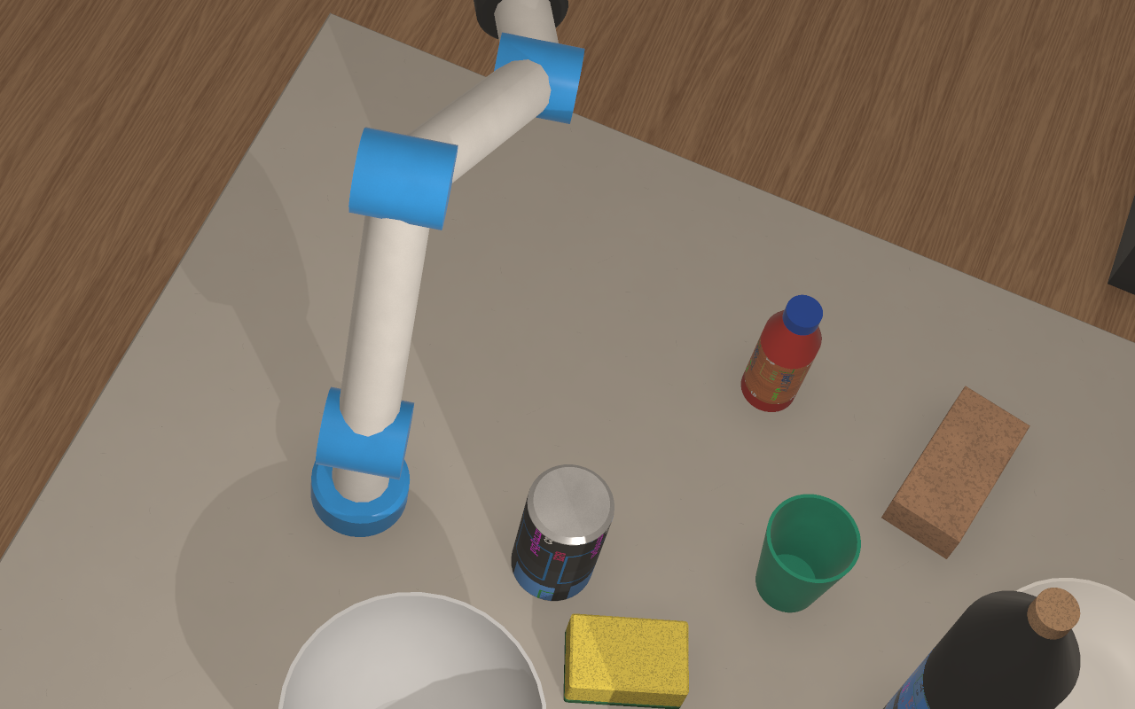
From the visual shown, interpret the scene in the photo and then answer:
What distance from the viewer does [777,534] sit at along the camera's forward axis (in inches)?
62.73

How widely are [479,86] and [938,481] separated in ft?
1.68

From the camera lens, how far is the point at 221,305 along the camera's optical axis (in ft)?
5.49

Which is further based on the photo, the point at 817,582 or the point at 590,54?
the point at 590,54

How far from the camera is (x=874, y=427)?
170.2cm

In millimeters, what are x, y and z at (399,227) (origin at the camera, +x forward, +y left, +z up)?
(1358, 114, 86)

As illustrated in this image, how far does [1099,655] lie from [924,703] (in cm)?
26.5

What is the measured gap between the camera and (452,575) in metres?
1.59

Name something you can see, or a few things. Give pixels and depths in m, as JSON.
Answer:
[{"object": "bottle", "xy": [783, 354], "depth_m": 1.614}, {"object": "sponge", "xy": [626, 661], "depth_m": 1.531}]

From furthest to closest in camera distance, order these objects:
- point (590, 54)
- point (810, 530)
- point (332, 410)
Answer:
point (590, 54)
point (810, 530)
point (332, 410)

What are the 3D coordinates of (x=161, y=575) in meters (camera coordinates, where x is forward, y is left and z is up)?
(1.555, 0.315, -0.172)

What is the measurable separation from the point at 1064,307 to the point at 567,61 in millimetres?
1315

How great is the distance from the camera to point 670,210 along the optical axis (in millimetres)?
1780

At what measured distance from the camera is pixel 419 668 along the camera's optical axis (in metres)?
1.53

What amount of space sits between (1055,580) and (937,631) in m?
0.10

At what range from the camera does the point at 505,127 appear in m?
1.44

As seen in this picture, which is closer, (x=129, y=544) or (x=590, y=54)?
(x=129, y=544)

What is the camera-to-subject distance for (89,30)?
8.651 feet
